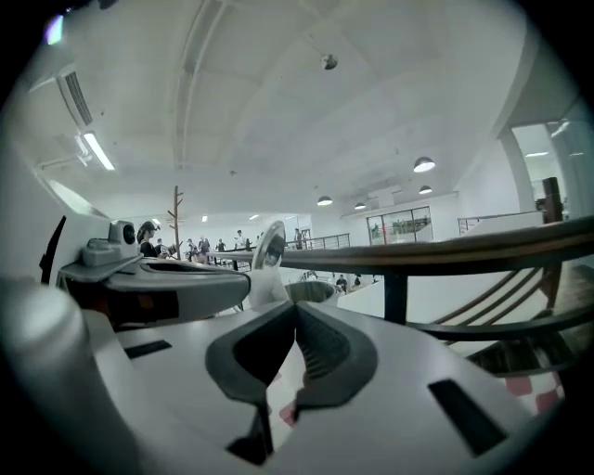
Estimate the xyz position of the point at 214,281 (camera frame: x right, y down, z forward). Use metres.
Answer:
(-0.059, 0.033, 0.089)

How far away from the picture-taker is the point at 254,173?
4225 mm

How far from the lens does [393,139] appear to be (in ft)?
9.16

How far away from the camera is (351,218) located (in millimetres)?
5908

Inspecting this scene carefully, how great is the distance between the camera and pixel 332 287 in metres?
0.26

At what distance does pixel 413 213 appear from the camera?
4.90m

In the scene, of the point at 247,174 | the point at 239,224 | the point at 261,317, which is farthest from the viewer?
the point at 239,224

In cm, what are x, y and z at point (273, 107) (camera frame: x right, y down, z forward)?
(-47.9, -250.8, 218.5)

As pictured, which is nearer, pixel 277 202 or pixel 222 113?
pixel 222 113

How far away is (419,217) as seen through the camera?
15.514 feet

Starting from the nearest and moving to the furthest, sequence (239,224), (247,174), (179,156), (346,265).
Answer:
(346,265) < (179,156) < (247,174) < (239,224)

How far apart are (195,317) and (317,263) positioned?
433mm

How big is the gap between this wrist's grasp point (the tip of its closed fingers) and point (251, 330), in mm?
48

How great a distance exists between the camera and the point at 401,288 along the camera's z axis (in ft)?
0.96

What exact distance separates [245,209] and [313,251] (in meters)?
4.91

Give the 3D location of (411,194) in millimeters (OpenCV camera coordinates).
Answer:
(4887, -1729, 4955)

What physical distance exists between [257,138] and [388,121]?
306.2 centimetres

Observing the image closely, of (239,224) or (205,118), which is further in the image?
(239,224)

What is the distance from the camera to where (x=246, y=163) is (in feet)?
12.23

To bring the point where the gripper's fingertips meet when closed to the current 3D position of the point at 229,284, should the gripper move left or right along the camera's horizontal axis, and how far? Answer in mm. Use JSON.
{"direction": "left", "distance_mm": 45}

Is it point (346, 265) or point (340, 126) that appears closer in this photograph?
point (346, 265)

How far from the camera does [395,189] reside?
15.842 feet

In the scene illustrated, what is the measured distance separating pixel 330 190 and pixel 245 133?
3848mm

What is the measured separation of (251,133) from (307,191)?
3043 millimetres

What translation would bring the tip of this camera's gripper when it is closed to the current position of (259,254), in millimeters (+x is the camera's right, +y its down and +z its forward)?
(-52, -22, 104)

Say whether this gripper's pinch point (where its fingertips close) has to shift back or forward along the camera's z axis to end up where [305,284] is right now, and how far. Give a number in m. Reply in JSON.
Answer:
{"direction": "forward", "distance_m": 0.194}

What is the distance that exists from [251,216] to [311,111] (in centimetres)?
409.5
